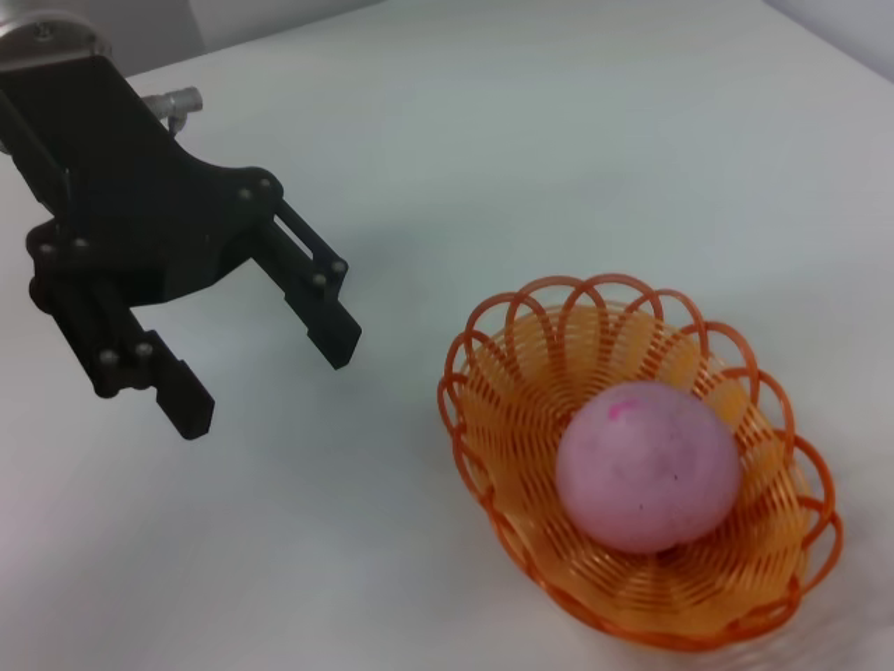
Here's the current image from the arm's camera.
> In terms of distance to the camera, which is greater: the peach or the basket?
Farther: the basket
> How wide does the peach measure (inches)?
2.5 inches
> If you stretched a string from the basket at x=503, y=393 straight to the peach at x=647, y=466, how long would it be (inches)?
Around 3.7 inches, point to point.
